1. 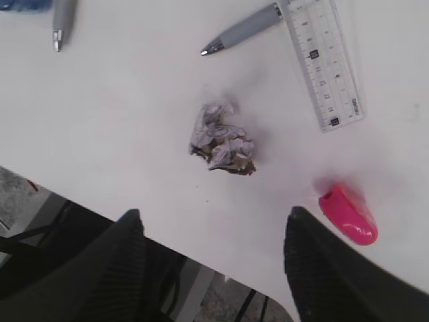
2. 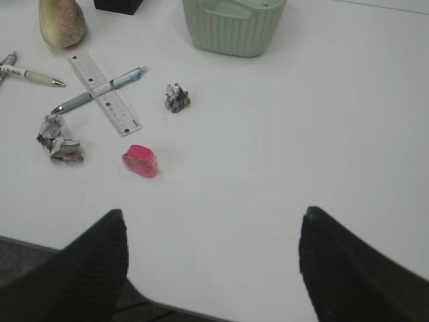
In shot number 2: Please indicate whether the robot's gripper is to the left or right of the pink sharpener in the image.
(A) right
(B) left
A
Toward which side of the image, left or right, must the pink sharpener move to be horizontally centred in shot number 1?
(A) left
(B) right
A
